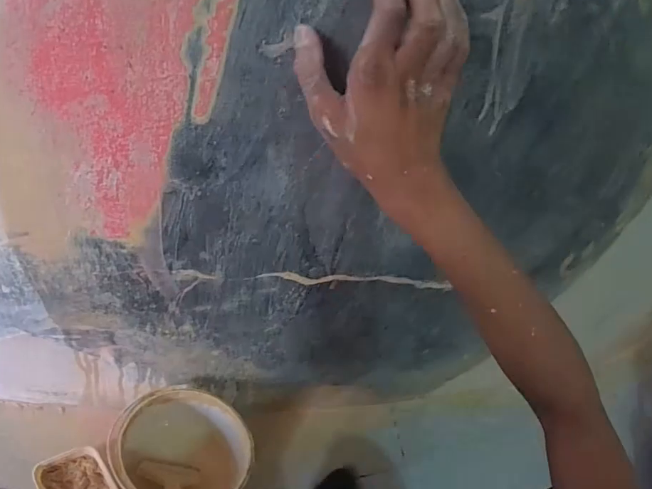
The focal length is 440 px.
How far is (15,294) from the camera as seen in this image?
0.376 metres

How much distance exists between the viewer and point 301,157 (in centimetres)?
33.5

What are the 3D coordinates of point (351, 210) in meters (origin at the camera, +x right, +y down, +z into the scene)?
(0.023, -0.030, 0.395)

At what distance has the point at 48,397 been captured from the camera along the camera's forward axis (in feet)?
1.893

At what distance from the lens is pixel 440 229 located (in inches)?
11.63

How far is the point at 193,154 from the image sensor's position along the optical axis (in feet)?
1.015

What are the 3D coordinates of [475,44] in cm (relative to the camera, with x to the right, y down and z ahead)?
(11.8, -14.4, 28.7)

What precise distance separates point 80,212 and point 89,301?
13.5cm

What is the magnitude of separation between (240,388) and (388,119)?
1.708ft

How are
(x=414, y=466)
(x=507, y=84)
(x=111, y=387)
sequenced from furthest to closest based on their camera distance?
(x=414, y=466), (x=111, y=387), (x=507, y=84)

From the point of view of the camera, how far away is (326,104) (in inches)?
10.51

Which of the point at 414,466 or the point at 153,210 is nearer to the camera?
the point at 153,210

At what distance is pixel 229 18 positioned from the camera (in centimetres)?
23.7

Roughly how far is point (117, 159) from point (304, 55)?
0.516 feet

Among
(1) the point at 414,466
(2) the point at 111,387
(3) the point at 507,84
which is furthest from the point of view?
(1) the point at 414,466

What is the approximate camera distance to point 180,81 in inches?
10.28

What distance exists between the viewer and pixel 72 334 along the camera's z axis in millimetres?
453

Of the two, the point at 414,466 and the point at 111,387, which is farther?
the point at 414,466

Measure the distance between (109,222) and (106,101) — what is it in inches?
4.77

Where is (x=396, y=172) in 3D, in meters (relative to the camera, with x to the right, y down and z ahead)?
(0.048, -0.047, 0.287)

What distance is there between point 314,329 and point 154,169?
1.026 ft

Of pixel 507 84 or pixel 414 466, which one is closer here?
pixel 507 84

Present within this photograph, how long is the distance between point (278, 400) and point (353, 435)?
6.73 inches
